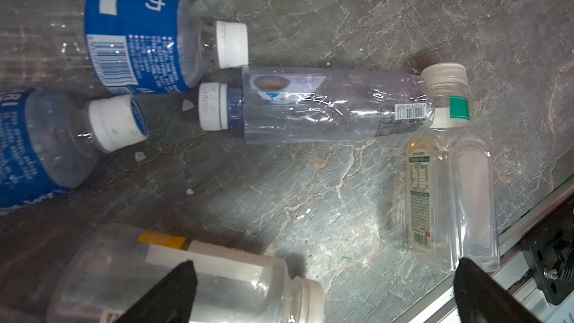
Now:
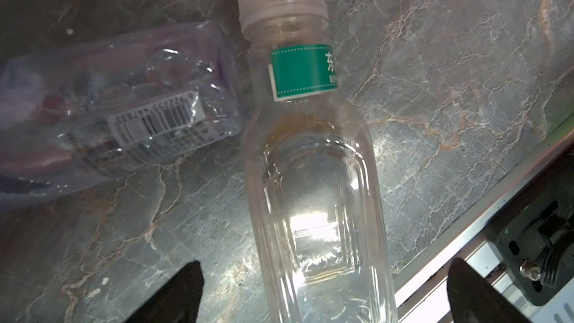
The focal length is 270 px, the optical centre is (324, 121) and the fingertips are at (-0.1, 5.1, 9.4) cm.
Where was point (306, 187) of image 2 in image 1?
[466, 163]
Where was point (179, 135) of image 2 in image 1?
[414, 122]
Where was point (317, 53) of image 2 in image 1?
[466, 102]
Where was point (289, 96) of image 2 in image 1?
[456, 118]
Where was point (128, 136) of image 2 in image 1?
[399, 115]
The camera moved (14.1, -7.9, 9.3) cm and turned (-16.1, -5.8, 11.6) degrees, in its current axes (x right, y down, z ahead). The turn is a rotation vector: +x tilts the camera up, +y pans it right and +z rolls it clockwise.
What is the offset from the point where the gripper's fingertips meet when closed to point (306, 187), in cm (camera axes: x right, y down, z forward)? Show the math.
Match in image 1: (466, 163)
Lens distortion: small
Without the rotation = (466, 163) rotated by (16.1, 5.8, -11.6) degrees = (503, 53)
Disparity in x = 503 - 306 = 197 px
Pixels from centre = 503 - 324 = 179 px
Depth = (focal length * move right - pixels from centre * move ahead) / disparity = (270 * 14.1 - 179 * 9.3) / 197 = (3807 - 1664.7) / 197 = 2142.3 / 197 = 10.9 cm
Right of the camera: about -0.7 cm
Down from the camera: about 2.5 cm
From the fingertips = (right, down, depth) - fingertips = (-0.7, 2.5, 10.9) - (-0.1, 5.1, 9.4) = (-0.6, -2.6, 1.5) cm
Between the fingers? no
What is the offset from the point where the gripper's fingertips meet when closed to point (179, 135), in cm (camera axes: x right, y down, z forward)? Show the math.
Match in image 1: (414, 122)
Lens distortion: small
Without the rotation = (414, 122) rotated by (16.1, 5.8, -11.6) degrees = (441, 20)
Disparity in x = 441 - 179 = 262 px
Pixels from centre = 441 - 324 = 117 px
Depth = (focal length * move right - pixels from centre * move ahead) / disparity = (270 * 14.1 - 117 * 9.3) / 262 = (3807 - 1088.1) / 262 = 2718.9 / 262 = 10.4 cm
Right of the camera = (x - centre x) * depth / focal length = (179 - 324) * 10.4 / 270 = -5.6 cm
Down from the camera = (y - centre y) * depth / focal length = (135 - 121) * 10.4 / 270 = 0.5 cm
From the fingertips = (right, down, depth) - fingertips = (-5.6, 0.5, 10.4) - (-0.1, 5.1, 9.4) = (-5.5, -4.6, 1.0) cm
Between the fingers? no
